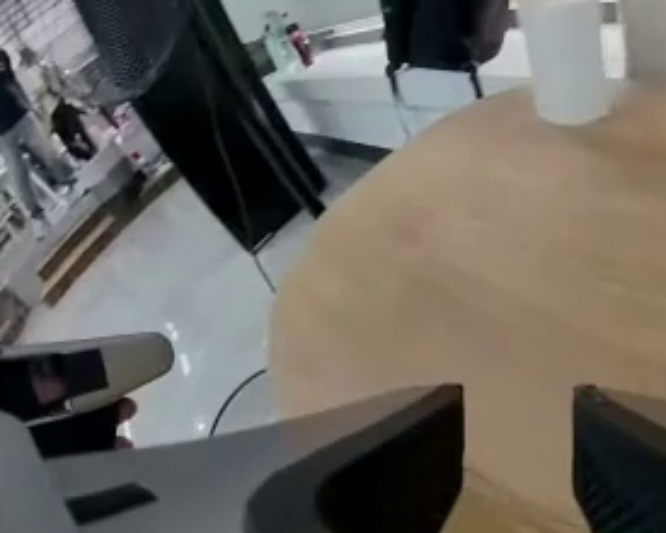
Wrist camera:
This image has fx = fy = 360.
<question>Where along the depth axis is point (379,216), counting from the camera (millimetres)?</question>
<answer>380 mm</answer>
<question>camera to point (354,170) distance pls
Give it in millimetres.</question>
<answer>1490 mm</answer>
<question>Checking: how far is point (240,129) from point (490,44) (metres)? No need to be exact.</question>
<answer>0.89 m</answer>
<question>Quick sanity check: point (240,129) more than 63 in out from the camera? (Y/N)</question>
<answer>N</answer>
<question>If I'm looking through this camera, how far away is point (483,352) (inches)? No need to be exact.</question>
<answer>9 in</answer>
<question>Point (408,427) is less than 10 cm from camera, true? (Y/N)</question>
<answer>Y</answer>
